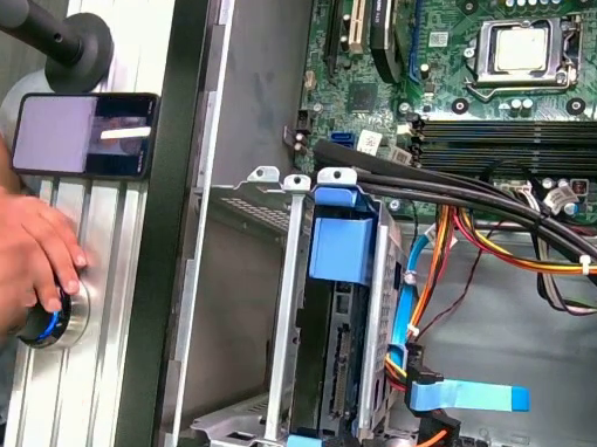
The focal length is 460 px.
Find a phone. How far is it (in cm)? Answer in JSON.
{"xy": [87, 135], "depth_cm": 42.3}
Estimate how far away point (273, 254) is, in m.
0.347
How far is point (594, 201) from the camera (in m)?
0.298
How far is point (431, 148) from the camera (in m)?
0.323
